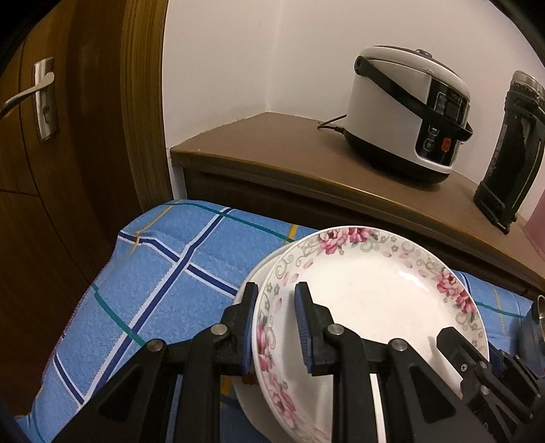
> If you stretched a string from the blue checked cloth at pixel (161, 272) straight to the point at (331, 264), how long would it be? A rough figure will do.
Around 0.14 m
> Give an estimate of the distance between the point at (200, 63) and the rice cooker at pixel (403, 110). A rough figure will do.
Around 0.31 m
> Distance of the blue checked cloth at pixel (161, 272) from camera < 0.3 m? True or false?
True
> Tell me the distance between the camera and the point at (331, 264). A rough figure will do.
Around 0.16 m
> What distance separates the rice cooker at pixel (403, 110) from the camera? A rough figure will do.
Around 0.21 m
